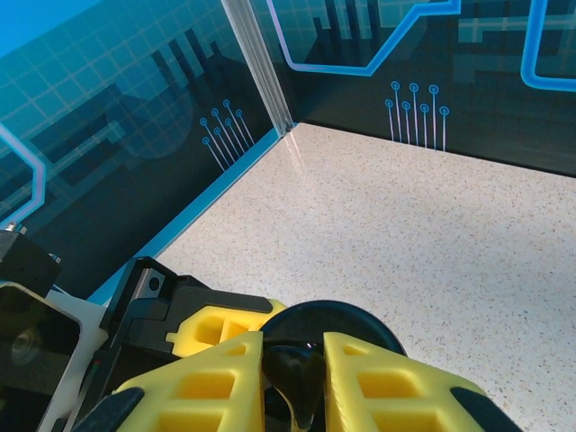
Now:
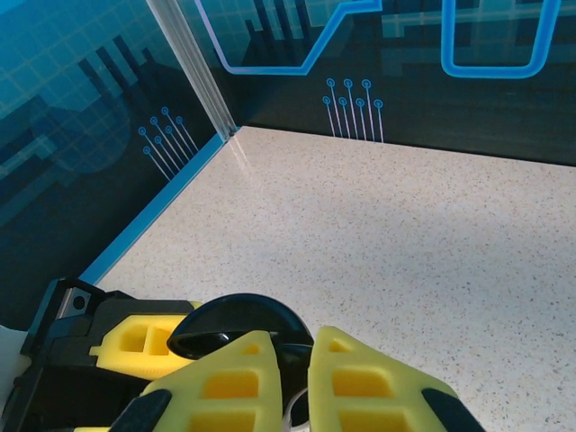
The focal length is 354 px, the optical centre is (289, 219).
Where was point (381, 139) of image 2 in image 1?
[442, 148]
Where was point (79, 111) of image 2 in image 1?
[148, 99]
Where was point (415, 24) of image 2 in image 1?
[495, 30]
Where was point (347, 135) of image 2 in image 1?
[407, 141]
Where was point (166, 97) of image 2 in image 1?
[228, 90]
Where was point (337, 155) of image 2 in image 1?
[395, 160]
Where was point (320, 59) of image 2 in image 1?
[387, 61]
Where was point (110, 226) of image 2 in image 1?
[165, 210]
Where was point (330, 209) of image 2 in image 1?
[382, 216]
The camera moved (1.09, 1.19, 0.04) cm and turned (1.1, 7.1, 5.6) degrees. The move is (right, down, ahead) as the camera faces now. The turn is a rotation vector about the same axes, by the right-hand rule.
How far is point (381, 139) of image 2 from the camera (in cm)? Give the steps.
In image 1: (442, 148)
Lens distortion: small
Without the rotation = (442, 148) rotated by (-1.1, -7.1, -5.6) degrees = (385, 146)
Disparity in y = 146 - 139 = 7 px, too small to triangulate
Estimated depth ≈ 70.7 cm
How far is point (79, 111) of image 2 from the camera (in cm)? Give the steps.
In image 1: (148, 99)
Lens distortion: small
Without the rotation = (148, 99) rotated by (-1.1, -7.1, -5.6) degrees = (84, 117)
Disparity in y = 117 - 111 = 6 px, too small to triangulate
Estimated depth ≈ 65.5 cm
